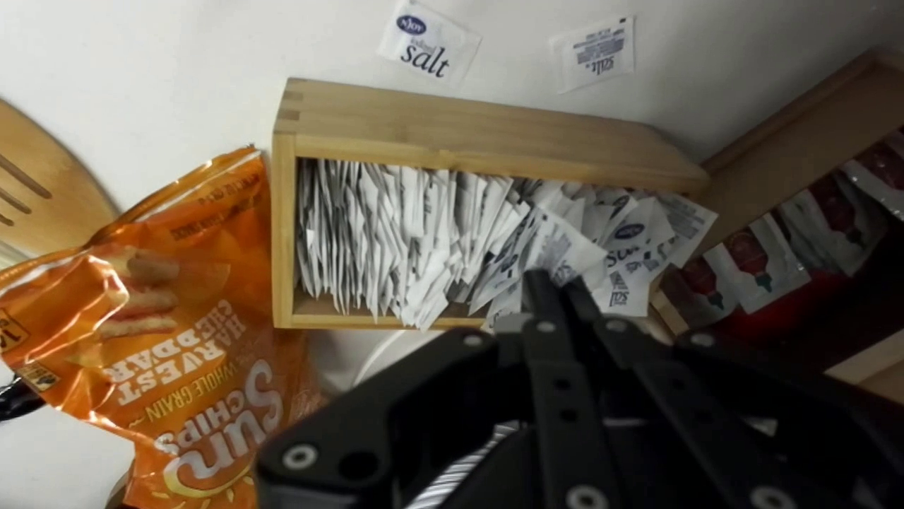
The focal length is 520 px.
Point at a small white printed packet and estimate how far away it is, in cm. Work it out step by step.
Position in the image: (591, 50)
Edge pixels: (556, 65), (633, 41)
Size in the image = sqrt((633 - 556)**2 + (65 - 41)**2) = 81 px
Real size ~ 3.7 cm
Distance from the camera = focal length * real size / size in the image = 520 * 3.7 / 81 = 23.8 cm
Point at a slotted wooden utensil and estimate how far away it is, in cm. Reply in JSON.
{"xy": [58, 207], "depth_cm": 22.6}
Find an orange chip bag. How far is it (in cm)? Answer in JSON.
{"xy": [143, 341], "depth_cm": 20.3}
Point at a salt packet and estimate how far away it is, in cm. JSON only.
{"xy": [428, 43], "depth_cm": 22.2}
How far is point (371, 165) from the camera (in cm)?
20.0
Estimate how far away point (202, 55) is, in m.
0.209
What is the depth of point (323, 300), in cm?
22.2
